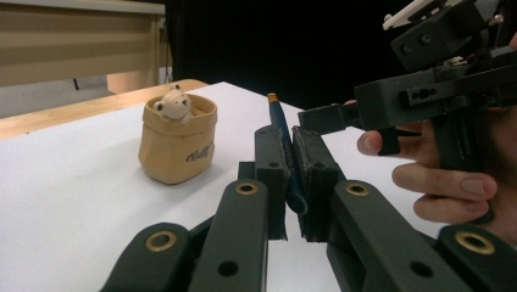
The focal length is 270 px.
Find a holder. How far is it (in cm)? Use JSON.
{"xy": [176, 141], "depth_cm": 26.2}
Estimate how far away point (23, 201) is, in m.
0.234
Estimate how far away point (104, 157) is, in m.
0.308
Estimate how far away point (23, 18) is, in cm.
116.9
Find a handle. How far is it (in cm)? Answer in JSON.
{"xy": [279, 122], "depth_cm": 13.1}
